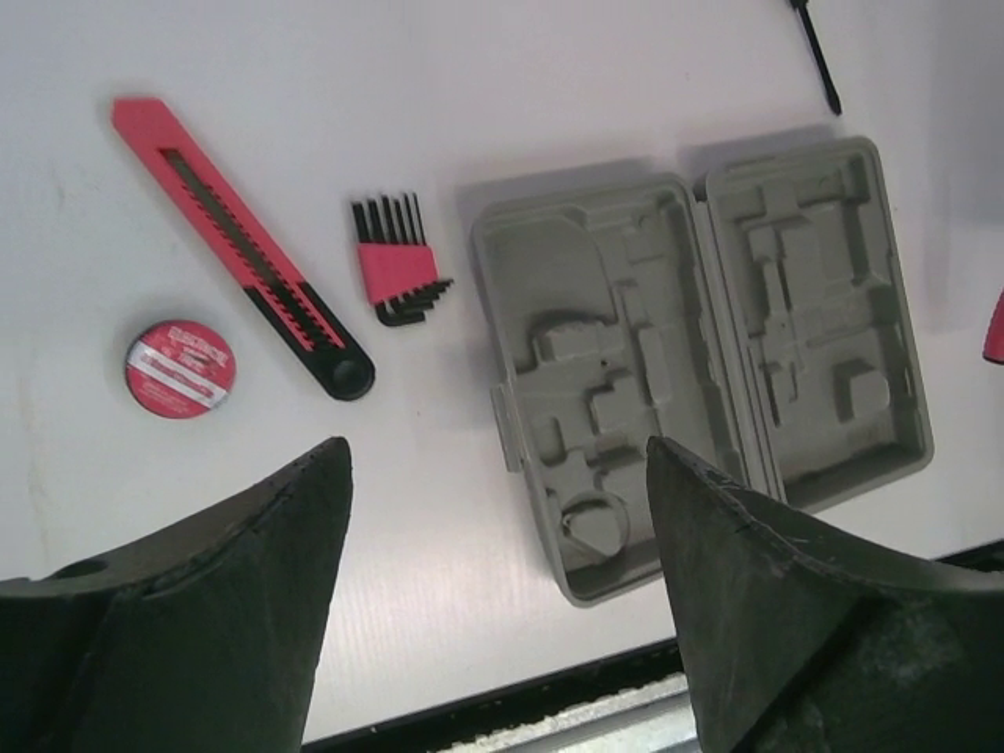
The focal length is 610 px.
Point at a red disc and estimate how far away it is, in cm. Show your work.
Position in the image: (179, 364)
Opposite edges: (180, 320), (180, 418)
Span in the image = 418 - 320 = 98 px
Actual span ~ 4.1 cm
Distance = focal length * actual span / span in the image = 610 * 4.1 / 98 = 25.5 cm
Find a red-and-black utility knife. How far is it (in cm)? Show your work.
Position in the image: (273, 283)
Opposite edges: (126, 100), (363, 394)
Span in the image = sqrt((363 - 126)**2 + (394 - 100)**2) = 378 px
Actual span ~ 15.8 cm
Distance = focal length * actual span / span in the image = 610 * 15.8 / 378 = 25.5 cm
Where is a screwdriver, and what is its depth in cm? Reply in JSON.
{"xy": [832, 94], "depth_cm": 36.9}
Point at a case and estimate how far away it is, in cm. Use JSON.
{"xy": [733, 322], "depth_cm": 32.8}
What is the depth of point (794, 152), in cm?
33.5
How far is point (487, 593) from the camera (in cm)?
31.2
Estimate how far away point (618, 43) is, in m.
0.330
